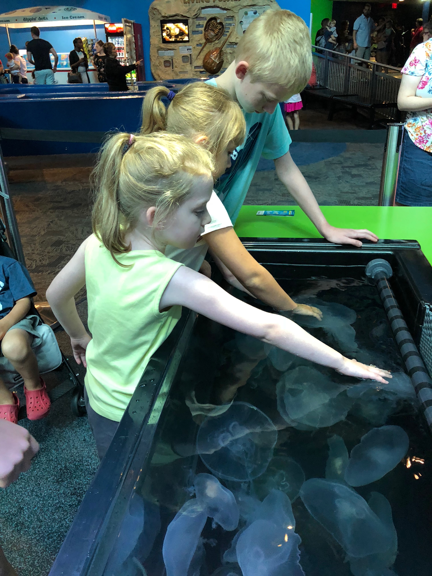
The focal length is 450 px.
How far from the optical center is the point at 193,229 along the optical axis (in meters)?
0.93

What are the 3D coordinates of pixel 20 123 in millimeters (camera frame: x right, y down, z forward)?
(-2204, -1846, 5113)

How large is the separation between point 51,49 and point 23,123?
3.51 m

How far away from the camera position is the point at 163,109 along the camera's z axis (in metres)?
1.16

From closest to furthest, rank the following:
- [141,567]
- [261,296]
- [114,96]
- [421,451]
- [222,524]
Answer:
[141,567], [222,524], [421,451], [261,296], [114,96]

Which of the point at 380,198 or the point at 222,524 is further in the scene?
the point at 380,198

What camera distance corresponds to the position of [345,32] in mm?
8016

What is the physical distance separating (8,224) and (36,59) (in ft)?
21.9

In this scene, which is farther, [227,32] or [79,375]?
[227,32]

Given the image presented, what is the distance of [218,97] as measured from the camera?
1106mm

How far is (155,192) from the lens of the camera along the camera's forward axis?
2.86 feet

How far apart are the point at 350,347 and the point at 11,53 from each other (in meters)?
8.95

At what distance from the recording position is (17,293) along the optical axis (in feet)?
5.86

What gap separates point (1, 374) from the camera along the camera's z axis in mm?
1766

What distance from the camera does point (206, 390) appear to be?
1135 mm

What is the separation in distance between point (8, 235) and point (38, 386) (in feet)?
2.67

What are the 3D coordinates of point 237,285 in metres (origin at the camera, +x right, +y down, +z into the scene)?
(0.07, -0.01, 1.53)

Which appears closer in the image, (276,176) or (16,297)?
(16,297)

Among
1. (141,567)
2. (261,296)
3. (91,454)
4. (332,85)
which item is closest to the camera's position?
(141,567)

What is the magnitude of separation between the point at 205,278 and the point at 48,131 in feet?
6.60

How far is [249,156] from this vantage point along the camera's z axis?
1479 mm

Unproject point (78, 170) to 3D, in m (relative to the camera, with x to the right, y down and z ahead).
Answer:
(-1.80, -1.54, 5.94)

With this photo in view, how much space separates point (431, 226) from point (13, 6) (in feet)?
31.4
